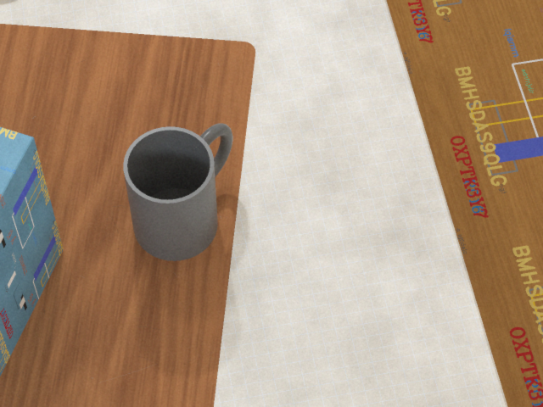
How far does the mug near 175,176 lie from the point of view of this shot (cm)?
109.3 cm
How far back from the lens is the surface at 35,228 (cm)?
100.3 cm
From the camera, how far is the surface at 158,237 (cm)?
105.0 cm
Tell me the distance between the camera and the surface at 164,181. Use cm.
109.7 cm
